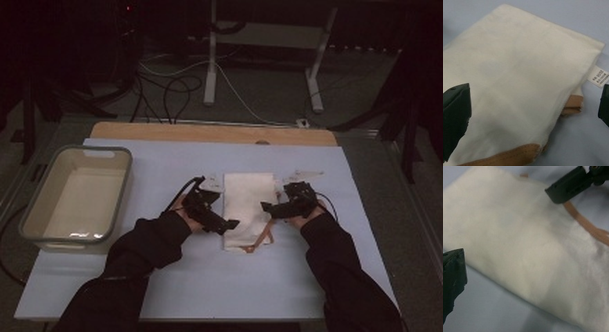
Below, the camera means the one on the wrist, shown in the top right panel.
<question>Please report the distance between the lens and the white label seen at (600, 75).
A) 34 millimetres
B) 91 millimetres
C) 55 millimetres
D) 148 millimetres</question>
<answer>D)</answer>
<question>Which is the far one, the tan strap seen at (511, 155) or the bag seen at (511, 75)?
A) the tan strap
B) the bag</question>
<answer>B)</answer>
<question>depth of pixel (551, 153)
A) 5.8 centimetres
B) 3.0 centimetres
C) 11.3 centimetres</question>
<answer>C)</answer>
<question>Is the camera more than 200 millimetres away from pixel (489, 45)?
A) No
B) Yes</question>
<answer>A)</answer>
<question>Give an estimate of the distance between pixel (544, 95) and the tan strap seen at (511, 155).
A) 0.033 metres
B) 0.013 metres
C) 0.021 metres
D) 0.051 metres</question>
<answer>D)</answer>
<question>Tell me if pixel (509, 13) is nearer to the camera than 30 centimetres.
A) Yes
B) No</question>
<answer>A)</answer>
